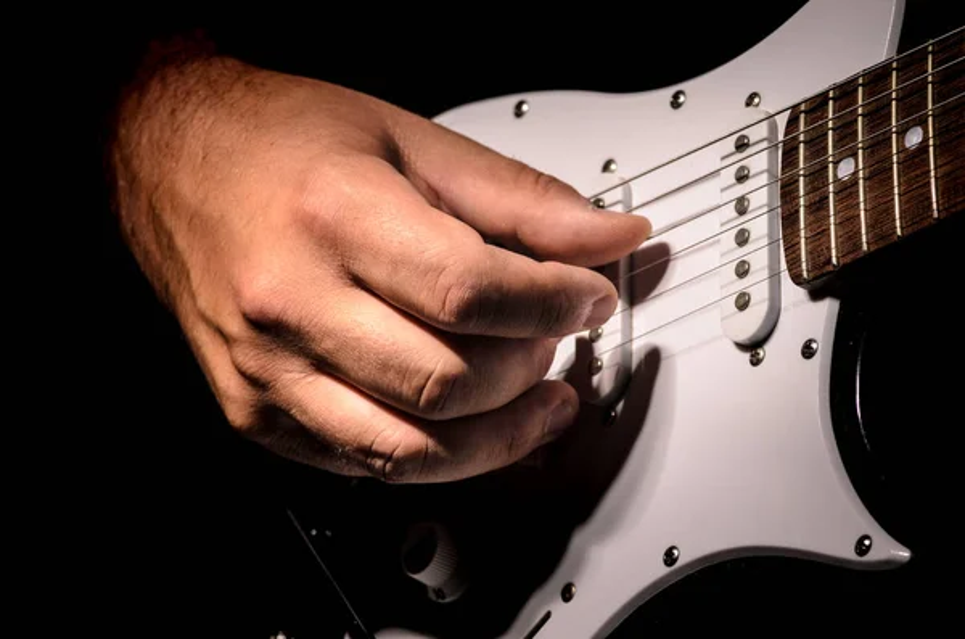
* **the rosewood fretboard distance to camera:** 16.6 inches
* **the surface at (269, 308) distance to camera:** 17.7 inches
* **the surface at (886, 395) distance to camera:** 17.3 inches
